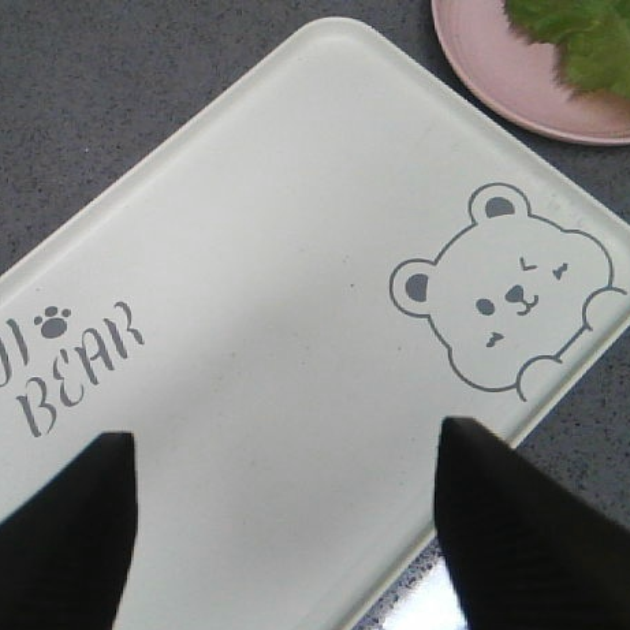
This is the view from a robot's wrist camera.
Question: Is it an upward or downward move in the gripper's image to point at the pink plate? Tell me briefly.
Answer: Needs to go up.

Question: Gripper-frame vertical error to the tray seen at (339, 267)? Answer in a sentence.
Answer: It's 0.055 m down in the gripper's frame.

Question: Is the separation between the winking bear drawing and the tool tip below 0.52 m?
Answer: yes

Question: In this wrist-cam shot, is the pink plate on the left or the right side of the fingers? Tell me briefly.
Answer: Should be right.

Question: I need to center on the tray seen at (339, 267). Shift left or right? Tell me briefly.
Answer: Should be right.

